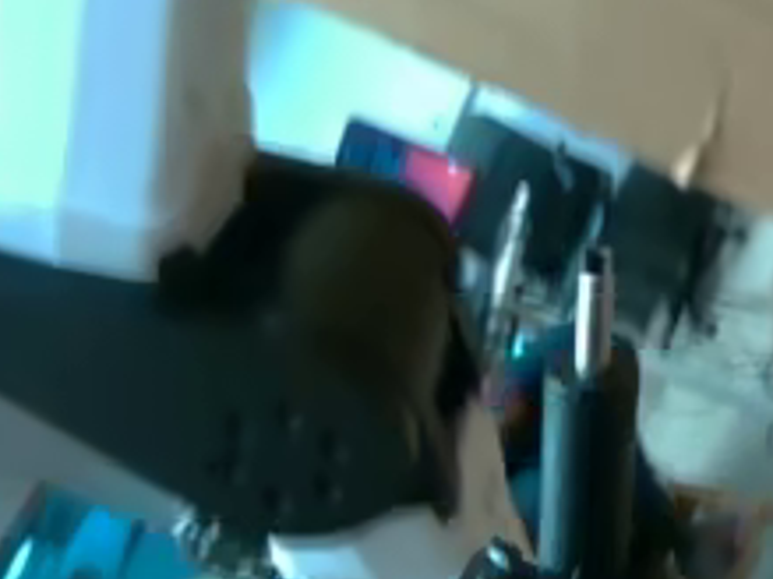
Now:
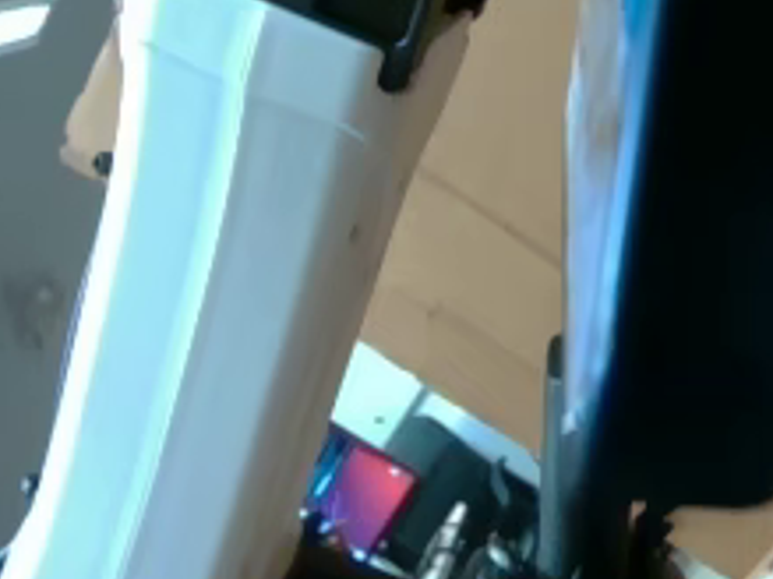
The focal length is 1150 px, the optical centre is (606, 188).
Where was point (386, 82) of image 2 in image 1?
moved
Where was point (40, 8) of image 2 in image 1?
out of view
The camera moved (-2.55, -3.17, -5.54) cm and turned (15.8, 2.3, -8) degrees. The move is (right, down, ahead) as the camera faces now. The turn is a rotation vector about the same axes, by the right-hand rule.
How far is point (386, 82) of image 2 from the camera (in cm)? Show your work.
Match in image 1: it moved, so can't triangulate
Depth by eye: about 21.9 cm
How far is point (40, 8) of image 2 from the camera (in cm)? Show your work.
Match in image 1: out of view, so can't triangulate
Depth by eye: about 329.5 cm
